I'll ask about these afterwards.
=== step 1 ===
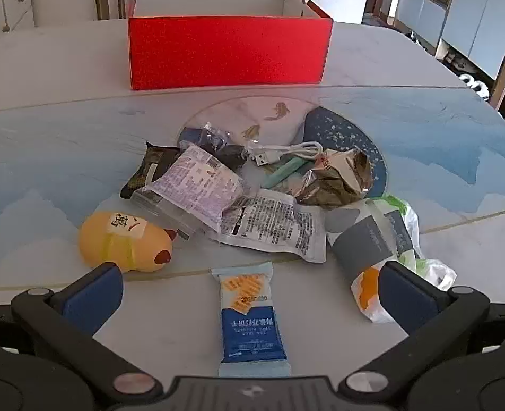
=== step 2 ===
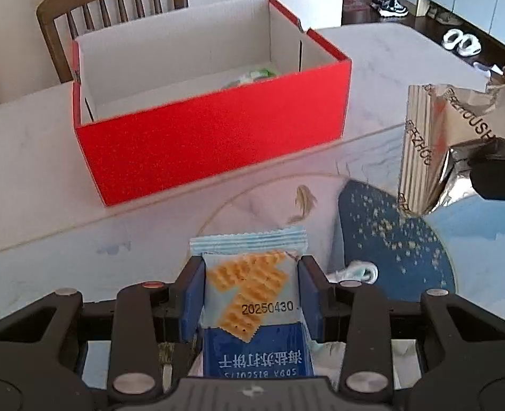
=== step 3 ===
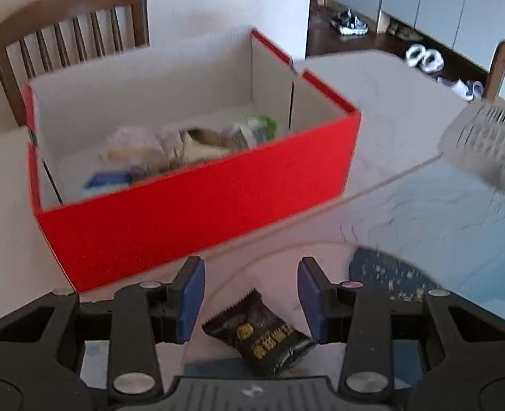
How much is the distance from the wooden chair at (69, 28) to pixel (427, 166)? approximately 968 mm
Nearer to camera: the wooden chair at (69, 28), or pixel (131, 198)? pixel (131, 198)
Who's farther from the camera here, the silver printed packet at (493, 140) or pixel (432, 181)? pixel (432, 181)
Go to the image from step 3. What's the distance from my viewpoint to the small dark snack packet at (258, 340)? approximately 281 mm
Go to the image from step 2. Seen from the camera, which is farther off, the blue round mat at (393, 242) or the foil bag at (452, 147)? the blue round mat
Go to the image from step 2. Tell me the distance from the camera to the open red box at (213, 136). approximately 383 mm
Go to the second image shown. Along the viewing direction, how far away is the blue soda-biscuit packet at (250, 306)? approximately 149 mm
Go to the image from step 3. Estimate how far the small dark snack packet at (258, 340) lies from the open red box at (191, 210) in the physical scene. approximately 113 mm
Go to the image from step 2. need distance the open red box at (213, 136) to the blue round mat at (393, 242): approximately 203 mm
